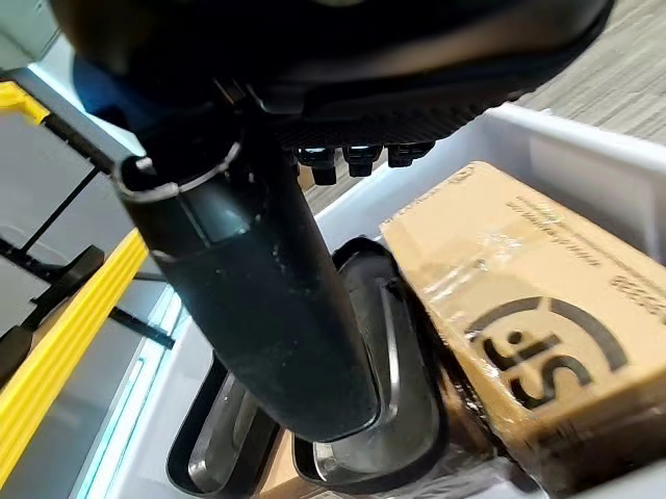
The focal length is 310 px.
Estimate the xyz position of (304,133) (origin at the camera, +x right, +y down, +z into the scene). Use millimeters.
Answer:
(-6, -26, 66)

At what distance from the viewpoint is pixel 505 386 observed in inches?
7.91

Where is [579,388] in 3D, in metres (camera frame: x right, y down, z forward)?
(0.140, 0.074, 0.178)

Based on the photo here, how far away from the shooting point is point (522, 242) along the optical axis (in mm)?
258

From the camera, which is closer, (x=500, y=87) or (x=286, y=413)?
(x=500, y=87)

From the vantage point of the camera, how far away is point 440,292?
273 millimetres

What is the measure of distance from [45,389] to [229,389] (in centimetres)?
29.9

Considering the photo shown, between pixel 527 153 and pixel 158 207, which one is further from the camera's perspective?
pixel 527 153

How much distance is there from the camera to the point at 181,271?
0.06m

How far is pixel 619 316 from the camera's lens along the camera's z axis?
188 millimetres

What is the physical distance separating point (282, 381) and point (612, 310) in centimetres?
21.8

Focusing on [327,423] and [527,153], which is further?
[527,153]

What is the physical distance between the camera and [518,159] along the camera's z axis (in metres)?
0.31

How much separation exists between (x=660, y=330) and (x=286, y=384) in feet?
0.70

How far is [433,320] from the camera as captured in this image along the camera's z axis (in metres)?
0.26

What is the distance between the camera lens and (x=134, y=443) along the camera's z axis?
1.196 feet

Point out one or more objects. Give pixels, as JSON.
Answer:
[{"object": "carton", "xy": [519, 312]}]

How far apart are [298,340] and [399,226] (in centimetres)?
30.9
